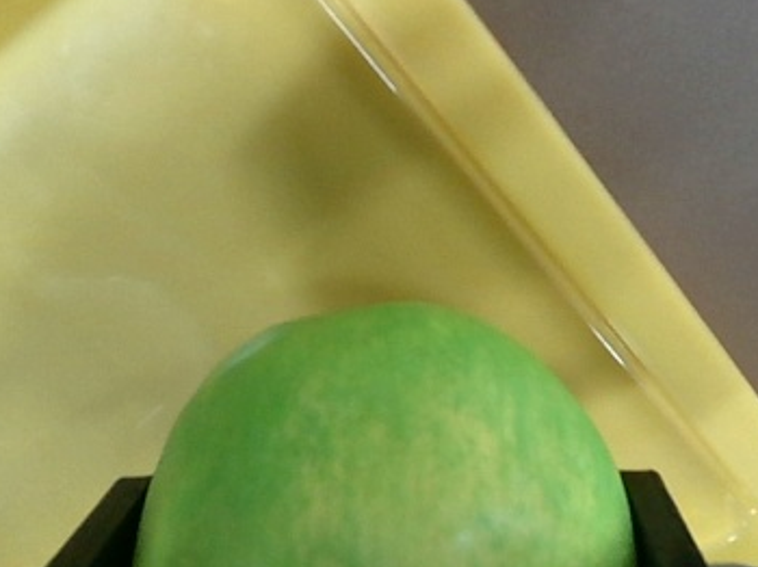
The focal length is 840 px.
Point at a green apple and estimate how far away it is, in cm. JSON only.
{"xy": [388, 520], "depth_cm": 11.0}
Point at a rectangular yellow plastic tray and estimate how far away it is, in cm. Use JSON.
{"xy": [133, 94], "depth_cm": 16.0}
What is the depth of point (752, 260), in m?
0.188
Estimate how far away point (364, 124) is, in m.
0.164
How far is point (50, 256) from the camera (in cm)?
17.8
